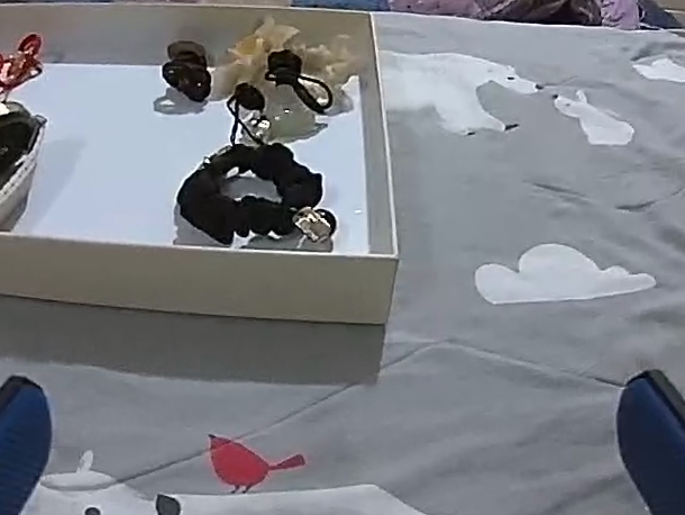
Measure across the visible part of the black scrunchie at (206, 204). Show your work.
Physical span: about 6.4 cm
Edges: (177, 196), (323, 189)
Span in pixels = sqrt((323 - 177)^2 + (196 - 189)^2) = 146 px
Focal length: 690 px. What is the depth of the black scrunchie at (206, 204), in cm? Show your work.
Depth = focal length * physical span / span in pixels = 690 * 6.4 / 146 = 30.2 cm
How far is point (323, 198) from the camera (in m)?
0.32
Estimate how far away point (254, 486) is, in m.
0.20
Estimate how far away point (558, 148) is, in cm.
36.7
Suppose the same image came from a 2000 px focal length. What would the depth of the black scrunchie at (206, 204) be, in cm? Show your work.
Depth = focal length * physical span / span in pixels = 2000 * 6.4 / 146 = 87.7 cm
